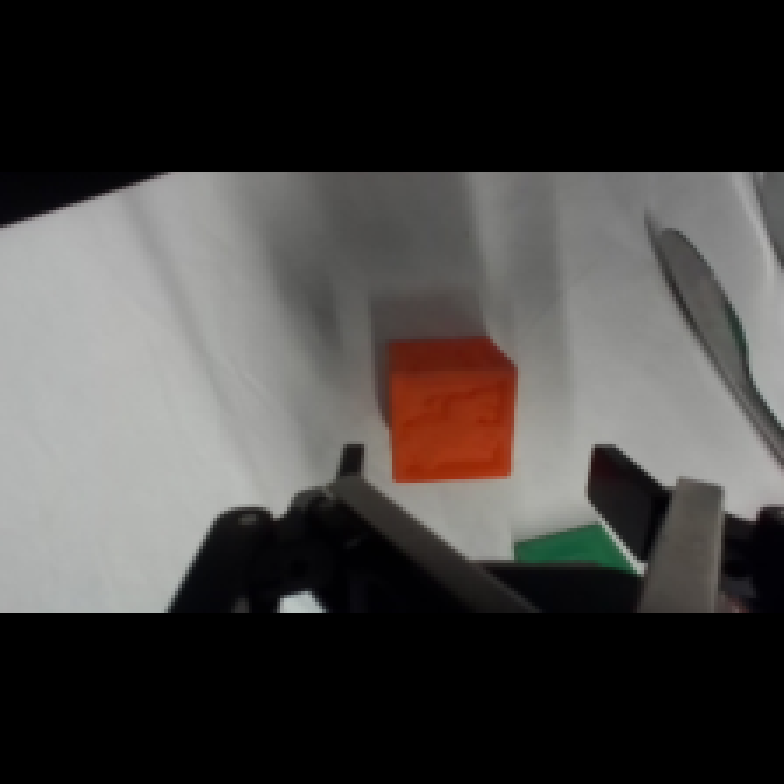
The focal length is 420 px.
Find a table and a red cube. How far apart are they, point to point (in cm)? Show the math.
Table: at (211, 351), depth ≈ 22.6 cm
Red cube: at (449, 407), depth ≈ 18.8 cm
Difference across the image ≈ 12.5 cm
Depth difference = 22.6 − 18.8 = 3.8 cm
Distance = √(difference across the image² + depth difference²) = √(12.5² + 3.8²) = 13.1 cm
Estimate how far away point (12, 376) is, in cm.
22.6
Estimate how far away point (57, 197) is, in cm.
19.8
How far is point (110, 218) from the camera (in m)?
0.203
